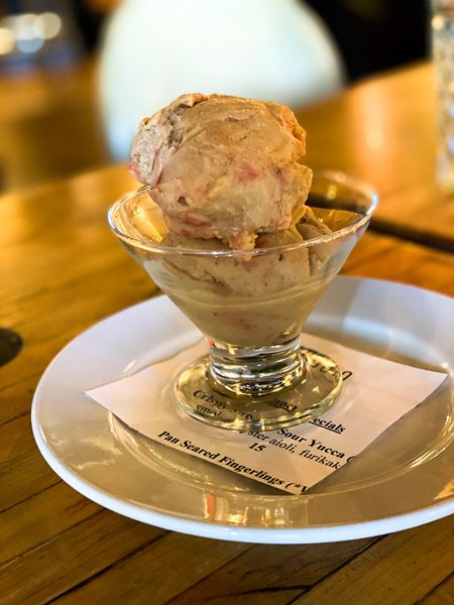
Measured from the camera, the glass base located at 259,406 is 40.5 cm away.
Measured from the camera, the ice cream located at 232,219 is 37.9 cm away.
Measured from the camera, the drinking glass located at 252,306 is 39.3 cm away.
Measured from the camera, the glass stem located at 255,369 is 42.0 cm away.
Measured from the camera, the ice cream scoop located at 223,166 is 37.6 cm away.
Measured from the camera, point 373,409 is 39.2 cm away.
